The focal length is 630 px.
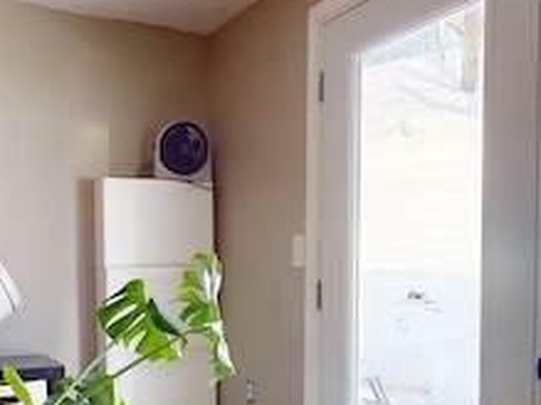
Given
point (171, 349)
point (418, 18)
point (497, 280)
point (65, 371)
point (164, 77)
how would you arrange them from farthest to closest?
1. point (164, 77)
2. point (65, 371)
3. point (418, 18)
4. point (497, 280)
5. point (171, 349)

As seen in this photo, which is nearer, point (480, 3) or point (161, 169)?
point (480, 3)

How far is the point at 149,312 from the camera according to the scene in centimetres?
121

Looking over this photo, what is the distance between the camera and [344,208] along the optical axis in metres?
2.23

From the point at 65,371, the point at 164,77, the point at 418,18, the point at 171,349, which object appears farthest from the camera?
the point at 164,77

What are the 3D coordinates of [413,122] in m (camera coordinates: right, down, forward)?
(0.43, -0.23, 2.02)

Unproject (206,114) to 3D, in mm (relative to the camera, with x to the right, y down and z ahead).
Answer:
(-337, -421, 3245)

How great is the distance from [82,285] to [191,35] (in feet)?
4.46

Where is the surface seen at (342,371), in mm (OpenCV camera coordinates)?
(247, 605, 2174)

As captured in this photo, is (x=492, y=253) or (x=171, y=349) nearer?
(x=171, y=349)

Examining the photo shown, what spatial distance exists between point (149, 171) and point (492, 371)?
1.94 meters

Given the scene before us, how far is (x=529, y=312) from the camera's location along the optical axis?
1.58m

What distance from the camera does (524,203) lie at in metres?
1.63

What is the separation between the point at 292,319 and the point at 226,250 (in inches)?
25.0

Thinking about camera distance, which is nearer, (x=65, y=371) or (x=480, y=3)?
(x=480, y=3)

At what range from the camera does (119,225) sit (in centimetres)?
279

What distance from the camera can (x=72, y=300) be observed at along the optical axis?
2834 millimetres

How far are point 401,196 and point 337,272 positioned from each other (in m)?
0.38

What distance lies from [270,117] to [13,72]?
1167mm

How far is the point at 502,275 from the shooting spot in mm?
1653

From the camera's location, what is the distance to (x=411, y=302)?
1953mm

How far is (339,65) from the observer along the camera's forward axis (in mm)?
2329

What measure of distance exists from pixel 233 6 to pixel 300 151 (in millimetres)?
888
